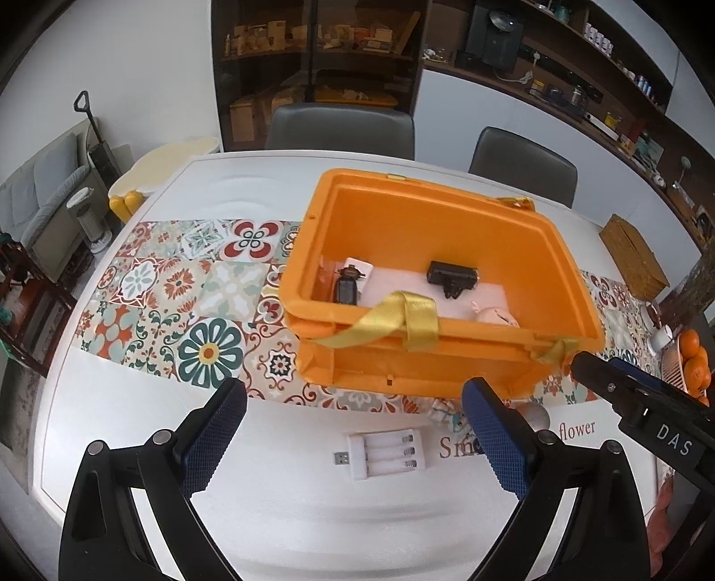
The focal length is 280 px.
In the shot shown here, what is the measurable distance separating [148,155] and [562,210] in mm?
2039

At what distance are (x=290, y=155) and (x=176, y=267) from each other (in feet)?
1.30

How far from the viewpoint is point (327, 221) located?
245mm

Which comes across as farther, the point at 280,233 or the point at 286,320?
the point at 280,233

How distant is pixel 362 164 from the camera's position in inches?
22.97

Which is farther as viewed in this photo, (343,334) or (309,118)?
(309,118)

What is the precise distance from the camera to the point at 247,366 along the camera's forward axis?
293 mm

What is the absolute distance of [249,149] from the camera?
1.11m

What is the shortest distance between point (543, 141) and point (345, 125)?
0.94 meters

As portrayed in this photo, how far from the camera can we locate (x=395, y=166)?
0.59 m

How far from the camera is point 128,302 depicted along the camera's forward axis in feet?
1.05

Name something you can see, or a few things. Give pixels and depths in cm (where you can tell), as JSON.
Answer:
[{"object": "black clip-like block", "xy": [452, 276], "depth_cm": 34.3}, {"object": "white battery charger", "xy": [387, 454], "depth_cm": 24.6}, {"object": "round beige toy", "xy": [496, 317]}, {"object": "wicker box", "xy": [635, 257]}, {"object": "orange plastic bin", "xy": [447, 367], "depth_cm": 25.1}, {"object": "white adapter", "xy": [360, 266], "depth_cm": 34.4}]

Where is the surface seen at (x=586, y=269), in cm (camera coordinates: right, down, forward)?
(53.9, -8.1, 46.6)

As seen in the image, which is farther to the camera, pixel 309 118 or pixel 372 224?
pixel 309 118

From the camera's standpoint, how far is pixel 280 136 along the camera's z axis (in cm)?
59.1

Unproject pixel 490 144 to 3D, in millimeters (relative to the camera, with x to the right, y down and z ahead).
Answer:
(369, -433, 585)

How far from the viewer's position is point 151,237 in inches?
15.77

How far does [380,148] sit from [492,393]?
26.44 inches
